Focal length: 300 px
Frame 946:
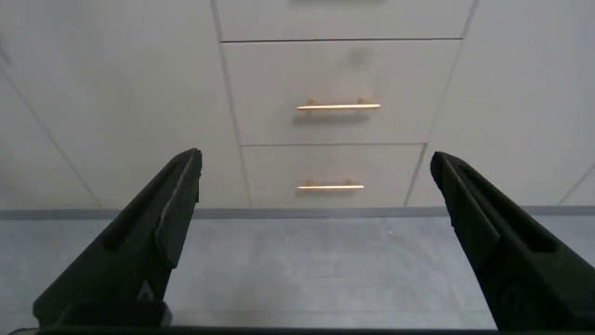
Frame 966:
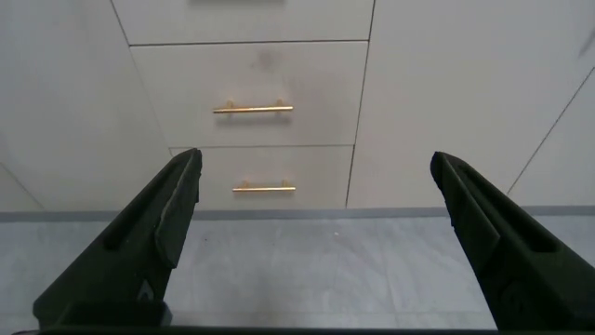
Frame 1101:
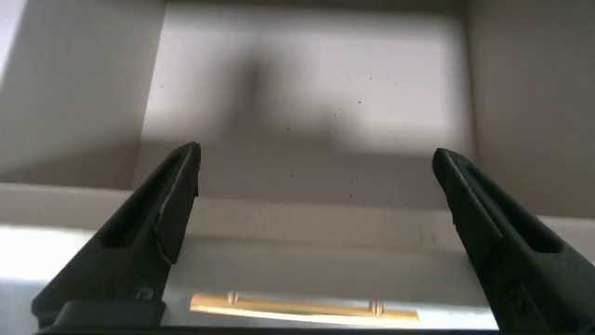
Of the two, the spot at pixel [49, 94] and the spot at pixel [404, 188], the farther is the spot at pixel [404, 188].
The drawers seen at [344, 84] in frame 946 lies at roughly 58.3 cm from the camera.
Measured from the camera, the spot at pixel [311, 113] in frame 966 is 62.3 cm away.
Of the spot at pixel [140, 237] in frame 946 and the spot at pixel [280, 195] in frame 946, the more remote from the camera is the spot at pixel [280, 195] in frame 946.
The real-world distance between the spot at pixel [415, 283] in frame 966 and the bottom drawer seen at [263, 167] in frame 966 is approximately 47.0 cm.
